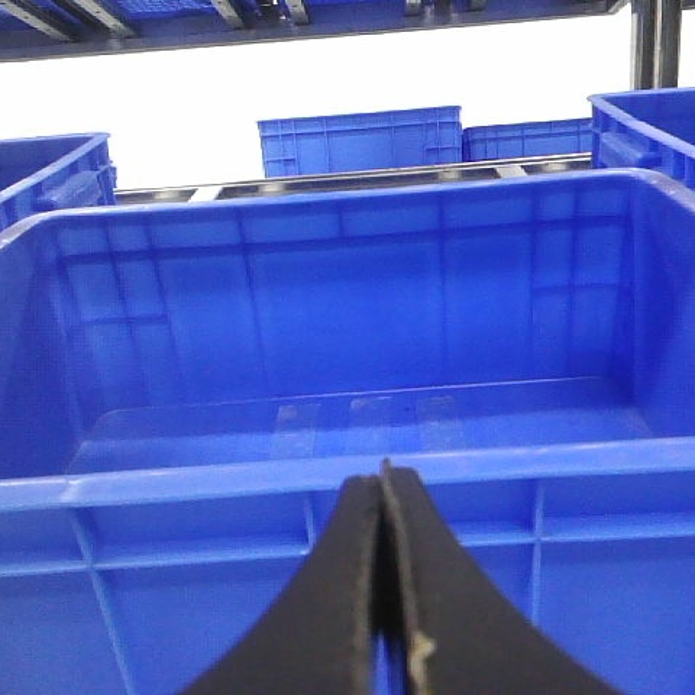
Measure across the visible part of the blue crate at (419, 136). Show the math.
Actual span ≈ 42.1 cm
Edge pixels: (263, 149), (461, 134)
Apparent span = √((461 - 263)² + (149 - 134)²) = 199 px
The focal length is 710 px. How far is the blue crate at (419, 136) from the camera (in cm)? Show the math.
Depth = focal length · actual span / apparent span = 710 · 42.1 / 199 = 150.2 cm
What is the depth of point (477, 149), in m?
1.85
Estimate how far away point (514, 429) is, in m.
0.50
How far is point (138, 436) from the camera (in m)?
0.52
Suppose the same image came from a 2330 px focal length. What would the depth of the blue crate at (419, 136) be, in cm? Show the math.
Depth = focal length · actual span / apparent span = 2330 · 42.1 / 199 = 492.9 cm
